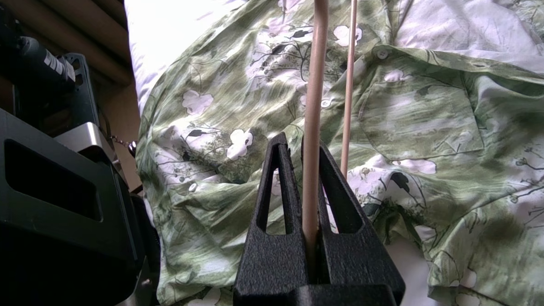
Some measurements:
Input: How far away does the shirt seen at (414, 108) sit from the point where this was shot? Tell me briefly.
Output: The shirt seen at (414, 108) lies at roughly 334 mm from the camera.
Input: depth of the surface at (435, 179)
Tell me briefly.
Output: The z-distance from the camera to the surface at (435, 179) is 286 mm.
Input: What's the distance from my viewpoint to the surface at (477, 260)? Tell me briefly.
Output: The camera sees the surface at (477, 260) at a depth of 264 mm.
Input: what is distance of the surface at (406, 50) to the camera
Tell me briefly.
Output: The camera is separated from the surface at (406, 50) by 339 mm.
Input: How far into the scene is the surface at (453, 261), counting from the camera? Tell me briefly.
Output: In this image, the depth of the surface at (453, 261) is roughly 254 mm.
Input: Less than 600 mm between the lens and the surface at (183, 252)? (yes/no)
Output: yes
